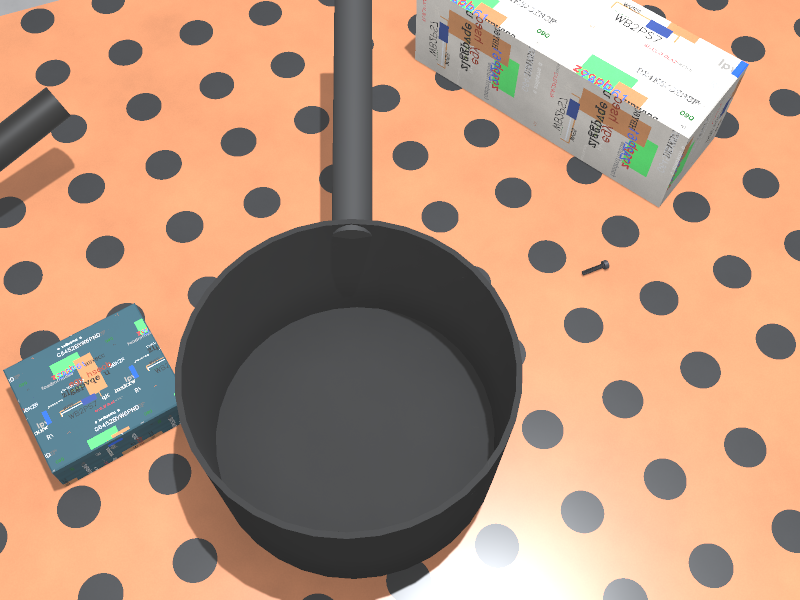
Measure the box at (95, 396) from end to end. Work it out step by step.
Physical size ≈ 8.1 cm
Edge pixels: (31, 429), (166, 360)
Apparent size = √((166 - 31)² + (429 - 360)²) = 152 px
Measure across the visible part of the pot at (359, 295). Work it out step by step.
Physical size ≈ 15.3 cm
Edge pixels: (253, 247), (522, 370)
Apparent size = √((522 - 253)² + (370 - 247)²) = 296 px
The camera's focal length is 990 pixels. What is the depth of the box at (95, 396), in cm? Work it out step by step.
Depth = focal length · physical size / apparent size = 990 · 8.1 / 152 = 52.8 cm
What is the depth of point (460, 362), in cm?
58.5
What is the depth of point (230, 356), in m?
0.56
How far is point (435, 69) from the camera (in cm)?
69.1
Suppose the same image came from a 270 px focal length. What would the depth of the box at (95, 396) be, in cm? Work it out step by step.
Depth = focal length · physical size / apparent size = 270 · 8.1 / 152 = 14.4 cm
